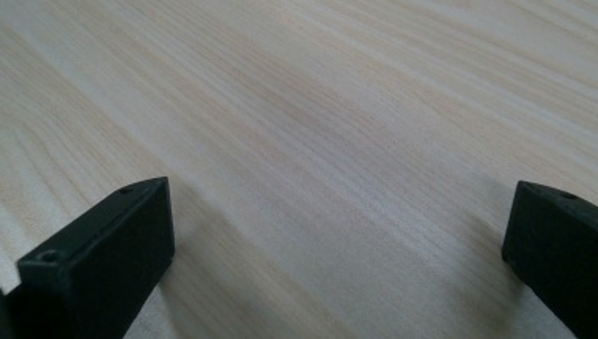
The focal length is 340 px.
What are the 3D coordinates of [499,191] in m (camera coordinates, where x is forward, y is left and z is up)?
(0.108, -0.064, -0.007)

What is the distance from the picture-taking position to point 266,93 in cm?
12.5

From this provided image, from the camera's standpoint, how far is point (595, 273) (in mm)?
60

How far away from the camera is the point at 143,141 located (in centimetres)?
11.7

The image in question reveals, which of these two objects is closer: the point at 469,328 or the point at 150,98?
the point at 469,328

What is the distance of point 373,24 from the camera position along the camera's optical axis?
13.9cm

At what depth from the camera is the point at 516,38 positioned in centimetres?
13.5

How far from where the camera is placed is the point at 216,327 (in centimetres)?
9.4

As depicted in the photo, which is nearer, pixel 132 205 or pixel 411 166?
pixel 132 205

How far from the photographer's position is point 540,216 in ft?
0.238

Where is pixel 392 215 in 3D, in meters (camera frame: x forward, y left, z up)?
(0.105, -0.029, -0.014)

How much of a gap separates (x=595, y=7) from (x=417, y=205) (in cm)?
12.4

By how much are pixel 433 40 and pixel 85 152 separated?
0.135 metres

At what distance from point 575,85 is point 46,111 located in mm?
194

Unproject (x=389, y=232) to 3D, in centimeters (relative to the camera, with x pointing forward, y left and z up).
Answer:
(10.3, -2.7, -1.9)

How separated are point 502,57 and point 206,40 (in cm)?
11.7

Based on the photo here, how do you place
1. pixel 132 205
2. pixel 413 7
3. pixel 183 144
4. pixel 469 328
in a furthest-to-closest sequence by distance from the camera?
1. pixel 413 7
2. pixel 183 144
3. pixel 469 328
4. pixel 132 205

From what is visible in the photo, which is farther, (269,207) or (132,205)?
(269,207)

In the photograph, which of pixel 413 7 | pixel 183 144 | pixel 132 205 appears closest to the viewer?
pixel 132 205

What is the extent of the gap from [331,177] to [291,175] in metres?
0.013

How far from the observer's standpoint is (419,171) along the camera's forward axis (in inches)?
4.39

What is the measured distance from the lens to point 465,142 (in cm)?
11.6

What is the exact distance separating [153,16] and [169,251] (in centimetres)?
10.2
